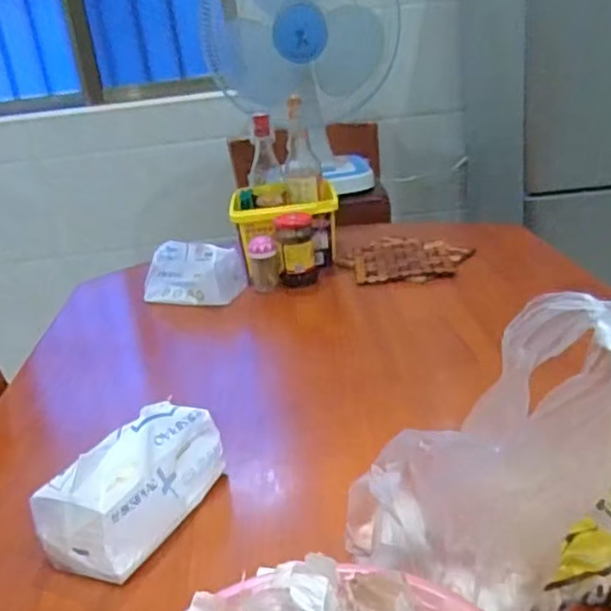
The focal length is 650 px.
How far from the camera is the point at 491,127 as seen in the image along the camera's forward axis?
6.330ft

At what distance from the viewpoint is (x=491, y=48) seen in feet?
6.037

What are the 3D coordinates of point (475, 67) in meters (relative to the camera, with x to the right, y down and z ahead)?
(0.490, -0.687, 1.876)

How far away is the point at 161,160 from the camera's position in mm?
2099

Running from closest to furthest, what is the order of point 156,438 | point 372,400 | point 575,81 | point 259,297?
1. point 156,438
2. point 372,400
3. point 259,297
4. point 575,81

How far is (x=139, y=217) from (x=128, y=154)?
0.674 feet

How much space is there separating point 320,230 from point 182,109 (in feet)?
3.595

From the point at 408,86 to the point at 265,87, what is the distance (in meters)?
0.473

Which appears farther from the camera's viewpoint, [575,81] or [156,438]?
[575,81]

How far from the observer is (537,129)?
1893mm

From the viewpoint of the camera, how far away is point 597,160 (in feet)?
6.020

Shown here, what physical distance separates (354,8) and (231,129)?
67.6cm

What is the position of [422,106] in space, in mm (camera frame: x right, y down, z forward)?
(351, -597, 1949)

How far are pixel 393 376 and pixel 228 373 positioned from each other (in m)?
0.214

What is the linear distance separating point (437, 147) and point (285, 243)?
1.093m

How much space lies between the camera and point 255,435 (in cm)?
69.8

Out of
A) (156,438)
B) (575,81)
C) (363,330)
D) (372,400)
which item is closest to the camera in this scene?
(156,438)

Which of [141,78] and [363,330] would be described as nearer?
[363,330]

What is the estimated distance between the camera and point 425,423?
677 millimetres

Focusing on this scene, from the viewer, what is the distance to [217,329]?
0.992 meters

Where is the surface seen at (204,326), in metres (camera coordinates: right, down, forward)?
(-0.156, 0.033, 1.001)

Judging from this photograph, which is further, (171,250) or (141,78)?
(141,78)

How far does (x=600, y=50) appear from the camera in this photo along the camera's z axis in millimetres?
1742
